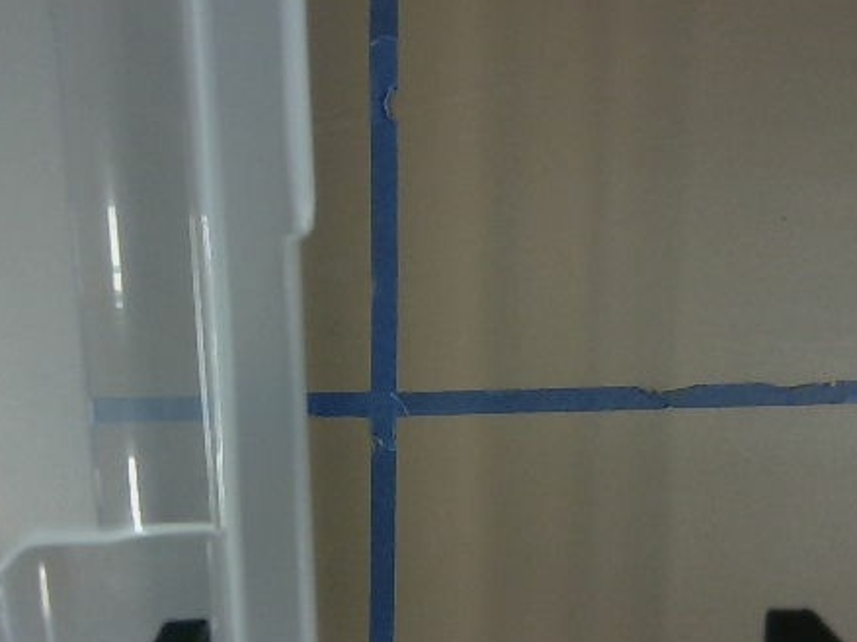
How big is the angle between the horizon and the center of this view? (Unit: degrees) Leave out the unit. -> 75
